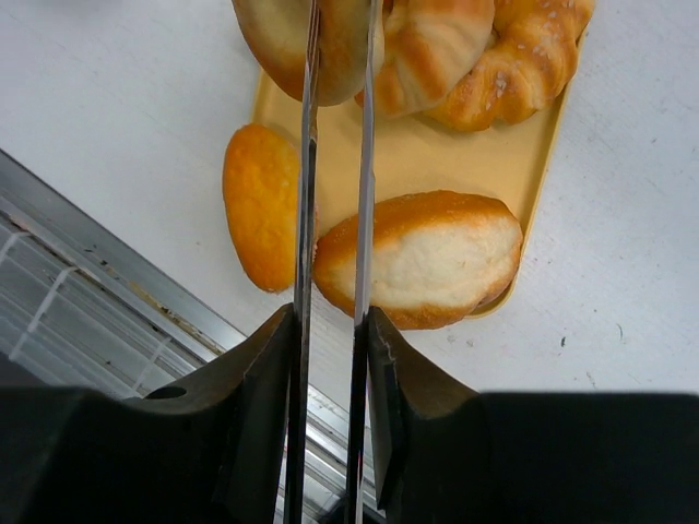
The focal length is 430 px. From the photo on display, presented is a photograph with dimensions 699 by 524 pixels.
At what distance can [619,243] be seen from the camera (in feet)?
1.078

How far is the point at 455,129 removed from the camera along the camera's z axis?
0.301m

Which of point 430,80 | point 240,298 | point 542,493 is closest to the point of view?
point 542,493

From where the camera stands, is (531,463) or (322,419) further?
(322,419)

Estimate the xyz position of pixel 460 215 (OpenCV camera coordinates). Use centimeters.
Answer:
(7.0, -3.3, 27.0)

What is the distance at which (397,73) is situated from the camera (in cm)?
26.5

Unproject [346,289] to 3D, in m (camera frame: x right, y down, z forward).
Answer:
(-0.002, 0.014, 0.283)

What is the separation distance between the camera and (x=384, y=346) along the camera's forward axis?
10.5 cm

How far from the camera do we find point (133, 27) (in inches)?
12.78

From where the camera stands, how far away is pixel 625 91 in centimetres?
31.7

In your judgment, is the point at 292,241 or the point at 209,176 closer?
the point at 292,241

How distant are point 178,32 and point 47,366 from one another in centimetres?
29.3

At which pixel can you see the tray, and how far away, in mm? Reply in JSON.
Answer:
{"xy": [437, 164], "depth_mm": 325}

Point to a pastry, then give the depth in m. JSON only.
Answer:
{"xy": [273, 44], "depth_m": 0.187}

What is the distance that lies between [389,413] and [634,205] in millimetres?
338

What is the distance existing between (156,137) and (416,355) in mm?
312

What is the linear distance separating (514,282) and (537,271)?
0.087 ft

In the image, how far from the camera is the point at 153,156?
335 millimetres

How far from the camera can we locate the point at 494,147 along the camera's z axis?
32.2cm
